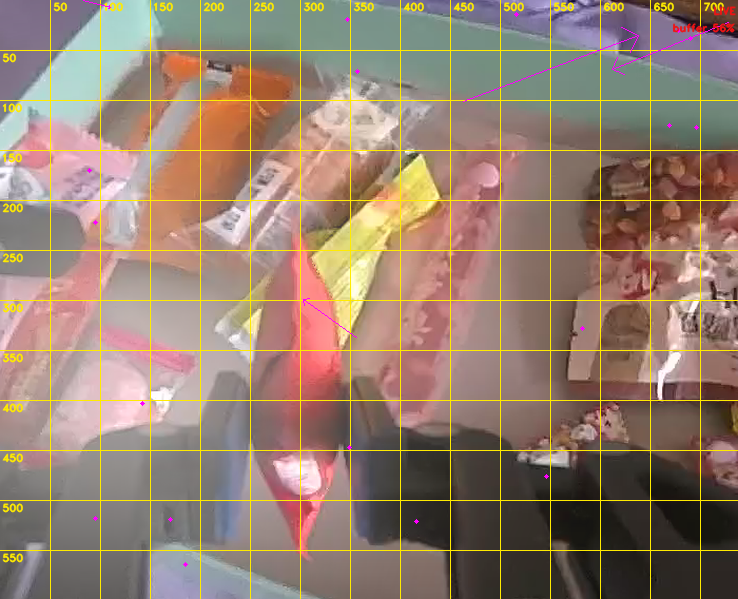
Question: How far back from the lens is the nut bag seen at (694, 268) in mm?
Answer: 280 mm

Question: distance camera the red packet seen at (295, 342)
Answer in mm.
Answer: 135 mm

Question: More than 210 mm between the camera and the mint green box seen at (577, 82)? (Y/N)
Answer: Y

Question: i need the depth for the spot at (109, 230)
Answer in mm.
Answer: 313 mm

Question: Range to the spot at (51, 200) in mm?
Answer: 200 mm

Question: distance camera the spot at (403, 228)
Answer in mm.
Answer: 307 mm

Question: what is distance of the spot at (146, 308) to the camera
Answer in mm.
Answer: 307 mm

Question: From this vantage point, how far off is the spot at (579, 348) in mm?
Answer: 284 mm

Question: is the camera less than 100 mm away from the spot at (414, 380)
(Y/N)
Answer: N

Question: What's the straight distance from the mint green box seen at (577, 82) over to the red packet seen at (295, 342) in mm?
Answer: 236 mm

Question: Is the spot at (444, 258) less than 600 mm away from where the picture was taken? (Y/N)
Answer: Y

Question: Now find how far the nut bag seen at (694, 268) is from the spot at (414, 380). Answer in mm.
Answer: 114 mm

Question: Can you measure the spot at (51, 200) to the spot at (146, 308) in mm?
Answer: 111 mm

